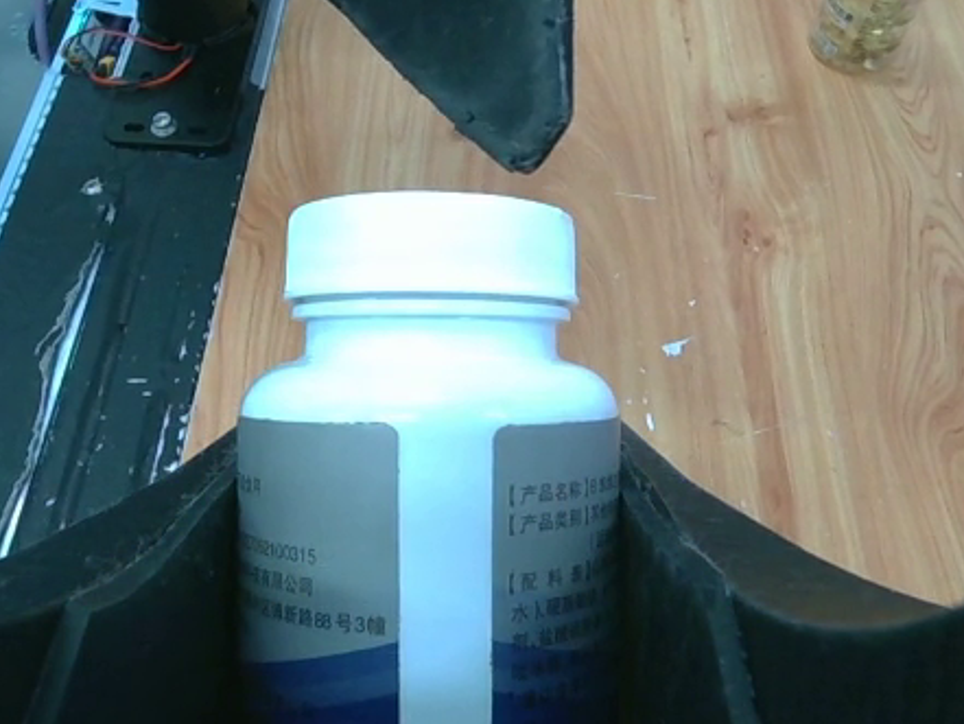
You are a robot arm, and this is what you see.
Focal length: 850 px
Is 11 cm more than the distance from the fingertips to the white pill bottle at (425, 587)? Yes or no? Yes.
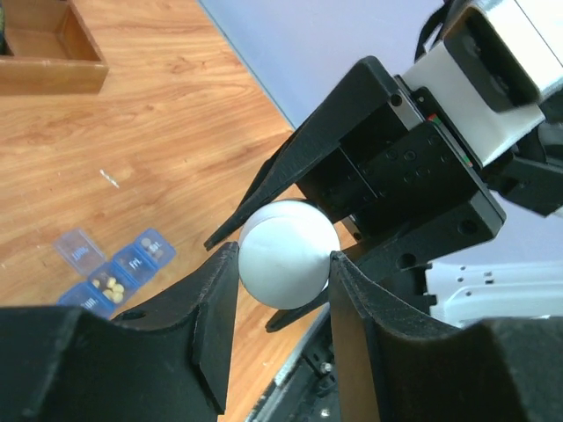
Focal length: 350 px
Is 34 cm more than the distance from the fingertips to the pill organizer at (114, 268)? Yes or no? Yes.
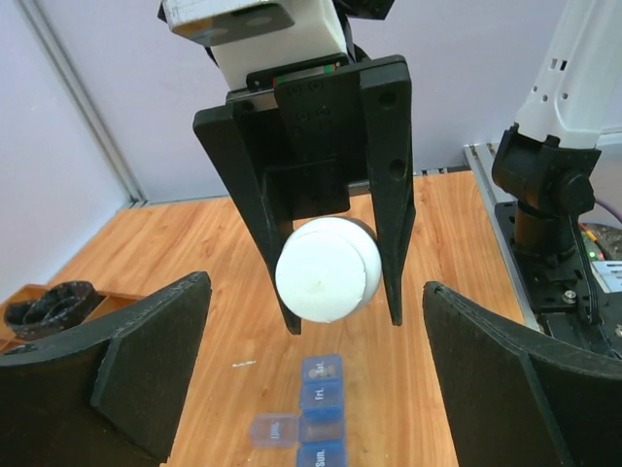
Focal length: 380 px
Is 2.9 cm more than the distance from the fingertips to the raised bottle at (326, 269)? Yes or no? Yes.
